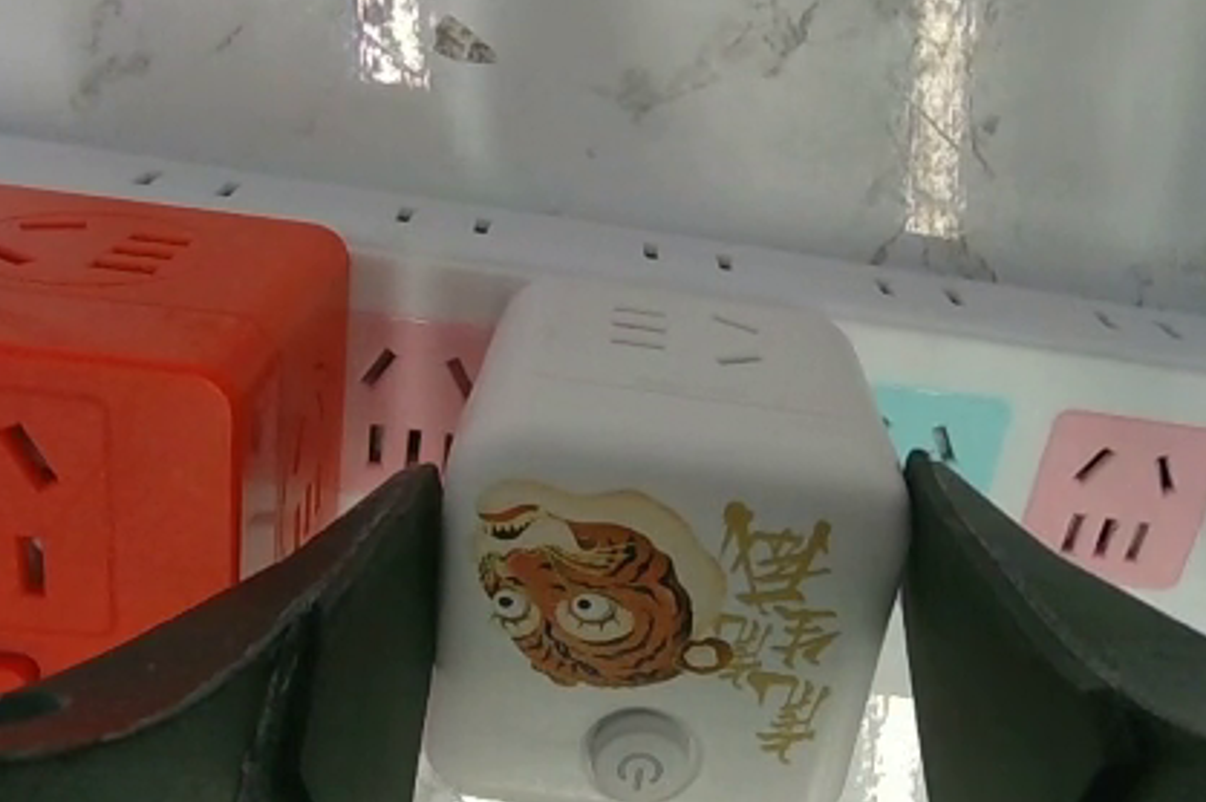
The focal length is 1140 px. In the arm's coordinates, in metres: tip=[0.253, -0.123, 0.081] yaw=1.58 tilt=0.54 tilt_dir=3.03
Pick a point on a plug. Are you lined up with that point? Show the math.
Plug: pixel (670, 535)
Going straight down, the gripper lands at: (673, 491)
Offset right in the picture ≈ -0.001 m
Offset up in the picture ≈ 0.004 m
Picture right, in the arm's axes = (cos(yaw), sin(yaw)) = (cos(1.58), sin(1.58)) = (-0.009, 1.000)
Picture up, in the arm's axes = (-sin(yaw), cos(yaw)) = (-1.000, -0.009)
Move = offset right × picture right + offset up × picture up = -0.001 × (-0.009, 1.000) + 0.004 × (-1.000, -0.009) = (-0.004, -0.001) m
Goal = tip + move = (0.253, -0.123) + (-0.004, -0.001) = (0.249, -0.124) m
Distance to move = √((-0.004)² + (-0.001)²) = 0.004 m
Lined up (within 0.02 m)? 0.004 < 0.02, so yes
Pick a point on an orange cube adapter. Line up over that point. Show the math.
Orange cube adapter: pixel (38, 437)
Going straight down, the gripper lands at: (673, 491)
Offset right in the picture ≈ -0.070 m
Offset up in the picture ≈ 0.019 m
Picture right, in the arm's axes = (cos(yaw), sin(yaw)) = (cos(1.58), sin(1.58)) = (-0.009, 1.000)
Picture up, in the arm's axes = (-sin(yaw), cos(yaw)) = (-1.000, -0.009)
Move = offset right × picture right + offset up × picture up = -0.070 × (-0.009, 1.000) + 0.019 × (-1.000, -0.009) = (-0.018, -0.070) m
Goal = tip + move = (0.253, -0.123) + (-0.018, -0.070) = (0.235, -0.193) m
Distance to move = √((-0.018)² + (-0.070)²) = 0.072 m
Lined up already (within 0.02 m)? 0.072 ≥ 0.02, so no
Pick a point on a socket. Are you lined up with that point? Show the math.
Socket: pixel (1190, 350)
Going straight down, the gripper lands at: (673, 491)
Offset right in the picture ≈ 0.096 m
Offset up in the picture ≈ -0.002 m
Picture right, in the arm's axes = (cos(yaw), sin(yaw)) = (cos(1.58), sin(1.58)) = (-0.009, 1.000)
Picture up, in the arm's axes = (-sin(yaw), cos(yaw)) = (-1.000, -0.009)
Move = offset right × picture right + offset up × picture up = 0.096 × (-0.009, 1.000) + (-0.002) × (-1.000, -0.009) = (0.001, 0.096) m
Goal = tip + move = (0.253, -0.123) + (0.001, 0.096) = (0.254, -0.027) m
Distance to move = √(0.001² + 0.096²) = 0.096 m
Lined up (within 0.02 m)? 0.096 ≥ 0.02, so no
